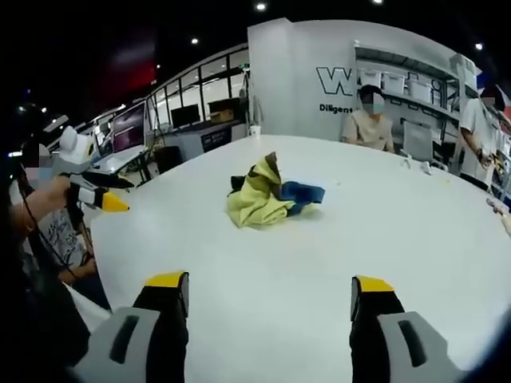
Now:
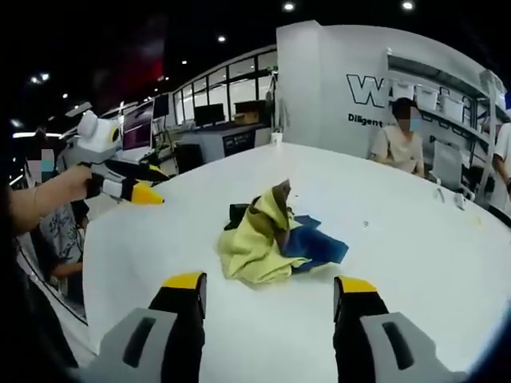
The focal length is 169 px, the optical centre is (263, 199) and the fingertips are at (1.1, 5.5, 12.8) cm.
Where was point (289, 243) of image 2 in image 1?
[282, 192]
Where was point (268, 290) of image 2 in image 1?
[271, 229]
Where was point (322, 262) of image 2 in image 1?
[307, 202]
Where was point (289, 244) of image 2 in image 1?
[282, 193]
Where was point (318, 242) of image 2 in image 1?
[302, 190]
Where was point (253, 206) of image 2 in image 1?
[252, 171]
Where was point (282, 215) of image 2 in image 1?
[274, 174]
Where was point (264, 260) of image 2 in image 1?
[265, 206]
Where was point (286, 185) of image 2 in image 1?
[274, 155]
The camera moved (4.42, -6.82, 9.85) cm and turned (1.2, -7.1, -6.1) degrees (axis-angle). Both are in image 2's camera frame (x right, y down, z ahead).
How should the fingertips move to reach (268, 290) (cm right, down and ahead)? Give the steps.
Same point in image 1: (271, 229)
Lens distortion: too large to triangulate
Estimated depth ≈ 23.1 cm
Right of the camera ≈ 0.7 cm
Down from the camera ≈ 13.8 cm
Offset = (right, down, depth) - fingertips = (0.7, 13.8, 23.1) - (1.1, 5.5, 12.8) = (-0.4, 8.3, 10.3) cm
Would closing now pinch that exact spot? no
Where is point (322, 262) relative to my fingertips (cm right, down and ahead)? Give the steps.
Same point in image 1: (307, 202)
Lens distortion: too large to triangulate
Estimated depth ≈ 22.7 cm
Right of the camera ≈ 8.7 cm
Down from the camera ≈ 9.4 cm
Offset = (right, down, depth) - fingertips = (8.7, 9.4, 22.7) - (1.1, 5.5, 12.8) = (7.6, 3.9, 9.9) cm
Would closing now pinch that exact spot? no
